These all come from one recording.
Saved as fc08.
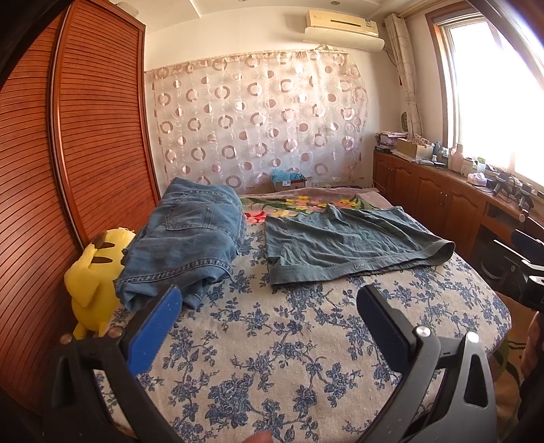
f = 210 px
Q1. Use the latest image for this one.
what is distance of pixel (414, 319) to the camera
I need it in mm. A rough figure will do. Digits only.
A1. 223

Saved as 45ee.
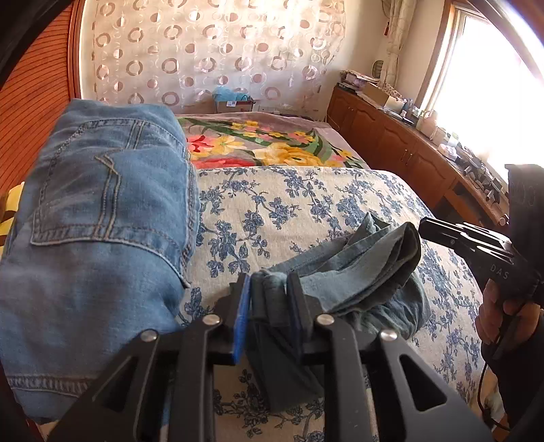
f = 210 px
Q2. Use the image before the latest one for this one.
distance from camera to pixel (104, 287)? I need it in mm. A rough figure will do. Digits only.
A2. 474

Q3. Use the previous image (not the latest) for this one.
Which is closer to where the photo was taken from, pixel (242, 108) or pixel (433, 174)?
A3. pixel (433, 174)

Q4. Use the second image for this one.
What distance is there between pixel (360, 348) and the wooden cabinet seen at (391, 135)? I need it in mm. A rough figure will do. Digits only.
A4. 1702

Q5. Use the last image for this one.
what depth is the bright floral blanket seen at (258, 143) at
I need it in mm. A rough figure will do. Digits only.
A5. 969

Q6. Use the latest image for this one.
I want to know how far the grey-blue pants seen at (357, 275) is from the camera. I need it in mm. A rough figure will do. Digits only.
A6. 151

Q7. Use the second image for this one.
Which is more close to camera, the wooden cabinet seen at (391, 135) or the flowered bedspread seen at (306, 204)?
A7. flowered bedspread

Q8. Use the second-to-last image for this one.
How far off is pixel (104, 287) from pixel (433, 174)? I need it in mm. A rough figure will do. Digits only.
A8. 2017

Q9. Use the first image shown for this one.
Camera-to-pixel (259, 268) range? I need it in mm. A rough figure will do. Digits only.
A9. 373

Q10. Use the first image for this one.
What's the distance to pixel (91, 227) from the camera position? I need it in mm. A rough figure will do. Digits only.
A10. 615

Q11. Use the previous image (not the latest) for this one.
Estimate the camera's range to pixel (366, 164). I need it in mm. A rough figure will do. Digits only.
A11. 2133

